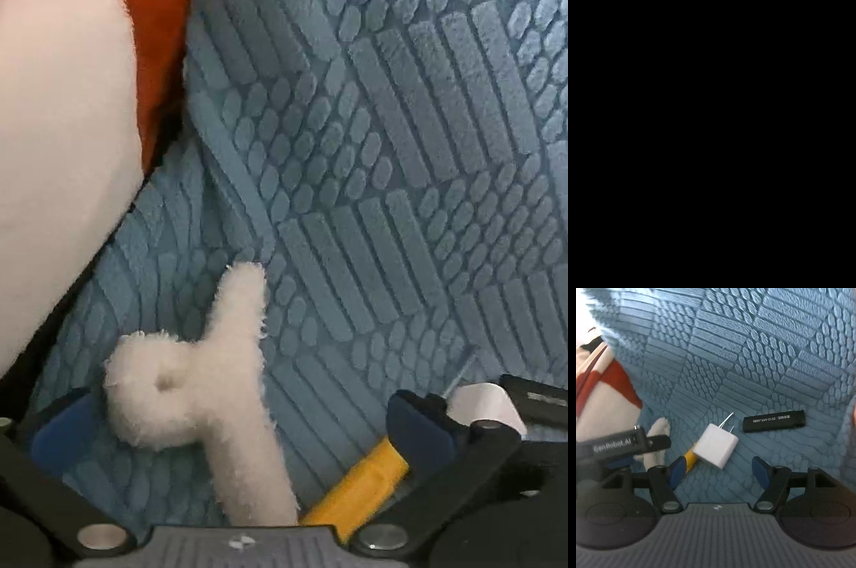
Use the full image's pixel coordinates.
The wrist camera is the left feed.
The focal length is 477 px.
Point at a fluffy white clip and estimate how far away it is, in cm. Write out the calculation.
Pixel: (208, 400)
Edges: (108, 415), (263, 394)
Apparent span = √((263 - 108)² + (415 - 394)²) = 156 px
True span ≈ 5.7 cm
Distance = focal length · true span / apparent span = 477 · 5.7 / 156 = 17.4 cm
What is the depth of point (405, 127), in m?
0.170
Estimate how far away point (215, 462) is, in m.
0.162
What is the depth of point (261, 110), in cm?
17.4
